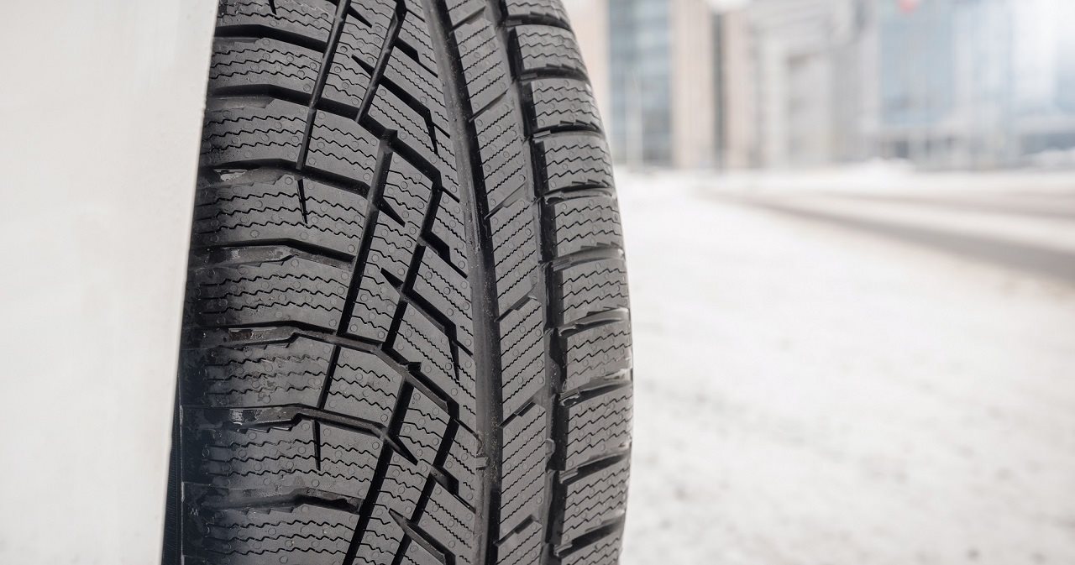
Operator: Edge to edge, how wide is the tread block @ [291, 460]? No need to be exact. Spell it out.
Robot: Three centimetres.
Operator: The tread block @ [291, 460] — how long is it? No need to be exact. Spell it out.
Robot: Eight centimetres.
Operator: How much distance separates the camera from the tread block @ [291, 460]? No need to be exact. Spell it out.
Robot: Fifty-five centimetres.
